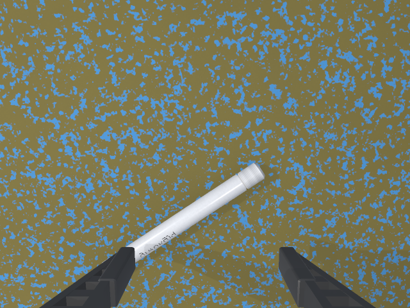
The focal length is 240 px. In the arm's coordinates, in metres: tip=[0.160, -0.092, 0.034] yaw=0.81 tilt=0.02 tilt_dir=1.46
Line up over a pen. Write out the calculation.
Pen: pixel (197, 210)
Going straight down, the gripper lands at: (206, 240)
Offset right in the picture: about -0.004 m
Offset up in the picture: about 0.020 m
Picture right, in the arm's axes = (cos(yaw), sin(yaw)) = (cos(0.81), sin(0.81)) = (0.689, 0.724)
Picture up, in the arm's axes = (-sin(yaw), cos(yaw)) = (-0.724, 0.689)
Move = offset right * picture right + offset up * picture up = -0.004 * (0.689, 0.724) + 0.020 * (-0.724, 0.689) = (-0.017, 0.011) m
Target = tip + move = (0.160, -0.092) + (-0.017, 0.011) = (0.143, -0.081) m
Length of the move = sqrt((-0.017)^2 + 0.011^2) = 0.02025 m
Already lined up (within 0.02 m)? 0.02025 >= 0.02, so no
